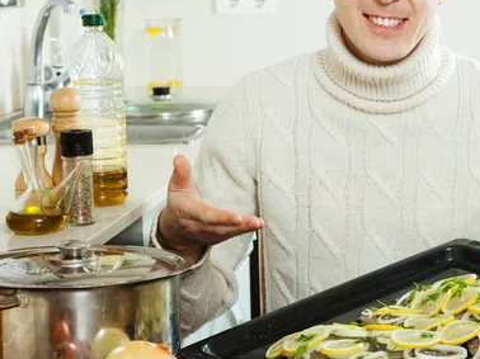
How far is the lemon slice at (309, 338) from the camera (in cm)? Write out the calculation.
Opposite edges: (283, 347), (330, 330)
Physical size ≈ 5.8 cm
Size in pixels = sqrt((330 - 283)^2 + (347 - 330)^2) = 50 px
Focal length ≈ 1120 px
Distance = focal length * physical size / size in pixels = 1120 * 5.8 / 50 = 129.9 cm
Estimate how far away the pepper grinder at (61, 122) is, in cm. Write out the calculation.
Opposite edges: (59, 88), (59, 183)
Physical size ≈ 16.1 cm
Size in pixels = 183 - 88 = 95 px
Distance = focal length * physical size / size in pixels = 1120 * 16.1 / 95 = 189.8 cm
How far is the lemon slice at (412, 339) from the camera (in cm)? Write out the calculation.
Opposite edges: (389, 339), (440, 339)
Physical size ≈ 5.8 cm
Size in pixels = 440 - 389 = 51 px
Distance = focal length * physical size / size in pixels = 1120 * 5.8 / 51 = 127.4 cm
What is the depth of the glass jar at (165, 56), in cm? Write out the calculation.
Opposite edges: (167, 18), (171, 95)
Physical size ≈ 25.1 cm
Size in pixels = sqrt((171 - 167)^2 + (95 - 18)^2) = 77 px
Distance = focal length * physical size / size in pixels = 1120 * 25.1 / 77 = 365.1 cm
